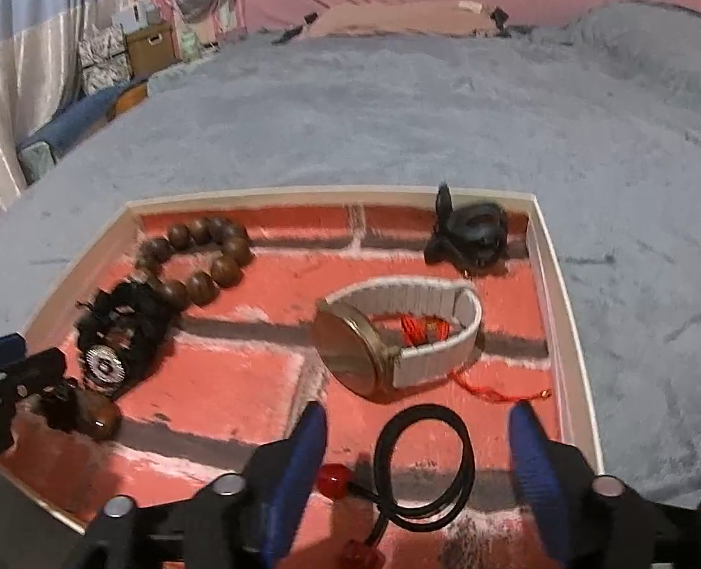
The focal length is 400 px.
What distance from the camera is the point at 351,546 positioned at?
121 millimetres

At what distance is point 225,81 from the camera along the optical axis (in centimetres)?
76.7

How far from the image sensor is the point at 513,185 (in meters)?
0.312

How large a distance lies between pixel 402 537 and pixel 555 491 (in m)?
0.087

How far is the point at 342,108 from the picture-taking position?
501 mm

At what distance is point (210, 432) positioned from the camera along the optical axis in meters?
0.175

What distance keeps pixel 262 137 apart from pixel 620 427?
464 mm

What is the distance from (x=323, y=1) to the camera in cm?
134.6

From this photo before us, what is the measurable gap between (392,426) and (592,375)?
0.107 meters

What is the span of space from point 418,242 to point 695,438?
0.209 meters

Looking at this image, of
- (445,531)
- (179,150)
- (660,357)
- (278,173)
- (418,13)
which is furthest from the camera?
(418,13)

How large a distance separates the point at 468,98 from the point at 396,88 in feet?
0.388

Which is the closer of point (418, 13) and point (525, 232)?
point (525, 232)

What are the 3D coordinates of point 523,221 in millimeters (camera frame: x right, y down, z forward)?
(113, -44, 243)

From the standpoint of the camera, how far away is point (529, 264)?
233mm

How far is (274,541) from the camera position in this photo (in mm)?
63

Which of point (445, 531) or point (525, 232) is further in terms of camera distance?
point (525, 232)

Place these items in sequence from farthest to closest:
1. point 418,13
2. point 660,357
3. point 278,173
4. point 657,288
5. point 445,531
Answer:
point 418,13 → point 278,173 → point 657,288 → point 660,357 → point 445,531

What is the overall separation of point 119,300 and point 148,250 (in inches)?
2.55

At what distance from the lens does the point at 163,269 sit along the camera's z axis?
281 mm

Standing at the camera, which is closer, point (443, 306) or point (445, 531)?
point (445, 531)

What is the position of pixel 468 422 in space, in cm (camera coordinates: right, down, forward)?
(5.1, 6.1, 16.3)

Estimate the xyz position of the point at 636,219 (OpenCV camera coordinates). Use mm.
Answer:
(235, -60, 265)
